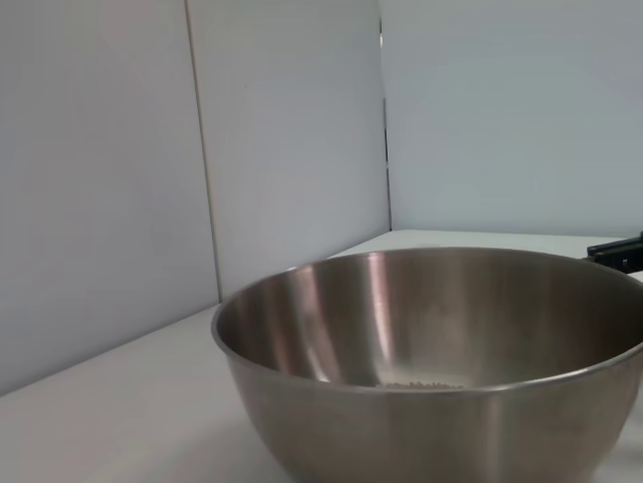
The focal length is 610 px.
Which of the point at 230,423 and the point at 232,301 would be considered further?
the point at 230,423

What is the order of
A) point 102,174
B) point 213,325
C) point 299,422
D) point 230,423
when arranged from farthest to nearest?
point 102,174
point 230,423
point 213,325
point 299,422

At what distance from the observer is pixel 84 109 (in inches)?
19.94

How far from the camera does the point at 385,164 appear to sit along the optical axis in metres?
0.926

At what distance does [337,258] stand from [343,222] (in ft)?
1.403

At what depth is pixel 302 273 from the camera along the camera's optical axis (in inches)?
15.74

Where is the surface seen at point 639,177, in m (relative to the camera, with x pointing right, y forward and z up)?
(0.387, 0.738, 0.079)

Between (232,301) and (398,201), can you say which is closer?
(232,301)

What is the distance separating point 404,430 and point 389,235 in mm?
691

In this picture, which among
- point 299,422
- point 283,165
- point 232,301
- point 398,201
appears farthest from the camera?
point 398,201

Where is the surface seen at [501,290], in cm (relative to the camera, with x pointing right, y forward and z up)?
(11.5, 38.0, -2.9)

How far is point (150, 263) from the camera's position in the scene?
0.570 meters

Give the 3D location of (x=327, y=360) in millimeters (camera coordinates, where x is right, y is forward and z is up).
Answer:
(8, 393, -75)

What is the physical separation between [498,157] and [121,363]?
1.858ft

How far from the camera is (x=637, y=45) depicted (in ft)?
2.328

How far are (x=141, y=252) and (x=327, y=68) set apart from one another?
0.368 meters

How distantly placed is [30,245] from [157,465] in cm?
22.2

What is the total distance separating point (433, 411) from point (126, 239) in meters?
0.395

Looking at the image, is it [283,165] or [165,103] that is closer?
[165,103]

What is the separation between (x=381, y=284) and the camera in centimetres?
41.3

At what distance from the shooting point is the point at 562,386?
0.218m

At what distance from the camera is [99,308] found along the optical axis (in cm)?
52.9

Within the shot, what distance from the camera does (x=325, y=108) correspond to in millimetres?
786
